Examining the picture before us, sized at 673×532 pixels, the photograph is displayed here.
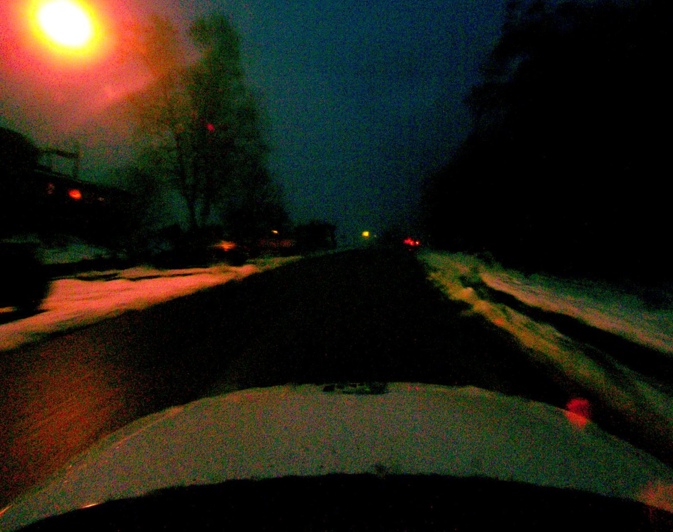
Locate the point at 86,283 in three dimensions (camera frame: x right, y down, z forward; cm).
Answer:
(-819, 53, 1381)

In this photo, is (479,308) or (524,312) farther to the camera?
(479,308)

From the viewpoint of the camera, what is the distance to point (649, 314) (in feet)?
19.7

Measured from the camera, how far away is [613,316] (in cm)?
587

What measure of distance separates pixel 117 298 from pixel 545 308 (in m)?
8.96

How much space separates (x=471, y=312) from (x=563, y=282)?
19.1 feet

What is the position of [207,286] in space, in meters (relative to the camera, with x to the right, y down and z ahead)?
(-3.66, 0.54, 11.87)

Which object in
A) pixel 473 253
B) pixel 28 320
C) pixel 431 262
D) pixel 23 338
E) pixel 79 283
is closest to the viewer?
pixel 23 338

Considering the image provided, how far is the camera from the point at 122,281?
1386 centimetres

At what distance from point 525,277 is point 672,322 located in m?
6.51

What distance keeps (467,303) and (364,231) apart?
55.6 meters

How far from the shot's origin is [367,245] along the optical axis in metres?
63.4

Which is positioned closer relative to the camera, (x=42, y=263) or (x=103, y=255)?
(x=42, y=263)

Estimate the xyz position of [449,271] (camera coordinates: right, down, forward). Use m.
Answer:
(4.04, 0.15, 14.18)

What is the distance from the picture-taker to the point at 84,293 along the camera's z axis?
11.1m

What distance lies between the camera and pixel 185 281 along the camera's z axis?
12814mm

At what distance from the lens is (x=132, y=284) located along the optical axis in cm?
1280

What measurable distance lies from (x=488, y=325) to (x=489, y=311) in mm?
554

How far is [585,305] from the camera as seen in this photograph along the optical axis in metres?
6.71

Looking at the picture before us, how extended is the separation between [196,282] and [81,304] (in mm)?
3701

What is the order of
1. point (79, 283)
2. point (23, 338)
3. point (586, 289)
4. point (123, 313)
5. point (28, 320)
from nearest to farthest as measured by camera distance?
1. point (23, 338)
2. point (28, 320)
3. point (123, 313)
4. point (586, 289)
5. point (79, 283)

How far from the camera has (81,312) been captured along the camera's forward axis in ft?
25.7

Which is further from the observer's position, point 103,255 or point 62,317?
point 103,255
